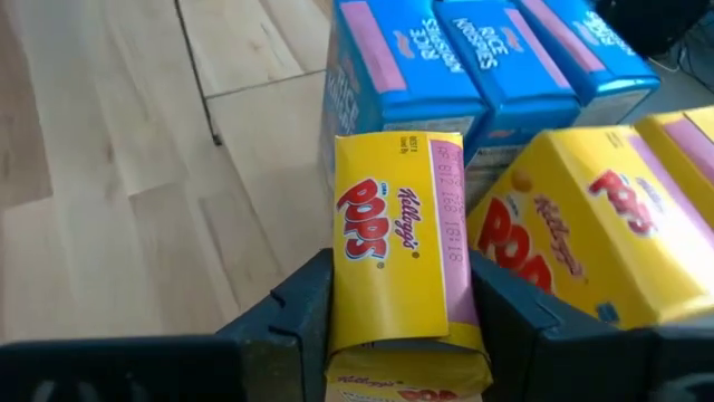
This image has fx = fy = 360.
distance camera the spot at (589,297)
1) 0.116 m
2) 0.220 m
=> 1
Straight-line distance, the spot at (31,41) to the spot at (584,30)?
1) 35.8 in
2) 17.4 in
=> 2
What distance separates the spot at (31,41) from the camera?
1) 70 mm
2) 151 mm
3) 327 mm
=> 3
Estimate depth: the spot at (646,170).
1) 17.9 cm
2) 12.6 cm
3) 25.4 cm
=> 2
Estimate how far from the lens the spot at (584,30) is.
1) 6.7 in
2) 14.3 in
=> 1
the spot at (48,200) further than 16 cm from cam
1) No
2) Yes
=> 2
